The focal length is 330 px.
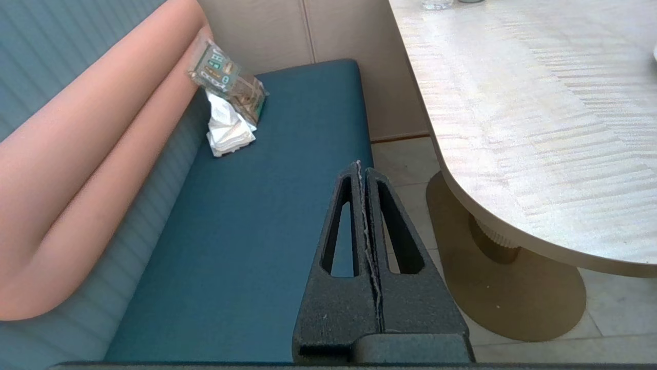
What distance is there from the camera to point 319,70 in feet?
4.45

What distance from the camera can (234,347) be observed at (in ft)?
1.95

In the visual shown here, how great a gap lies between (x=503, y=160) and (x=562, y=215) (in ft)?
0.29

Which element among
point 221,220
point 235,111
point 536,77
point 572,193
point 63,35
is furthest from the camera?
point 235,111

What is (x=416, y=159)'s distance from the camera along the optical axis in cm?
154.5

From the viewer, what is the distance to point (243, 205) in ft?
2.81

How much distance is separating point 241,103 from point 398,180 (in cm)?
74.3

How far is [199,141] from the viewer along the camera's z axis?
1.10 metres

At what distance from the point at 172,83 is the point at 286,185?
41.3cm

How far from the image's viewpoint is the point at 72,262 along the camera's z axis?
558 mm

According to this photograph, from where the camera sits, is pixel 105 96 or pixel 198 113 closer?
pixel 105 96

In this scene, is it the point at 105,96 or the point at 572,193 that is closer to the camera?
the point at 572,193

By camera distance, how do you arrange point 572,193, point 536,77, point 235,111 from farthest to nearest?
point 235,111
point 536,77
point 572,193

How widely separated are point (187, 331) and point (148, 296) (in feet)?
0.49

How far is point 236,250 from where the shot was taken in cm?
75.8

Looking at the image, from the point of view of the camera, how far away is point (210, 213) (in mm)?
862

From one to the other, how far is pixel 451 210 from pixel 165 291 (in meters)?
1.00

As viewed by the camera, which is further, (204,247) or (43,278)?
(204,247)

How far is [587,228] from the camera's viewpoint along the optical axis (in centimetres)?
29.4

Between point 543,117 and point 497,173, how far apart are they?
0.13 meters

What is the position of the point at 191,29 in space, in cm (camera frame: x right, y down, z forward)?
(-43.1, -49.3, 104.1)

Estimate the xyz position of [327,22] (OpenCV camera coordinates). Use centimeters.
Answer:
(-0.5, -66.4, 134.9)

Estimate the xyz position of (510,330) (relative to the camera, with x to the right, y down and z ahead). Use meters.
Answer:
(0.519, 0.411, 0.936)
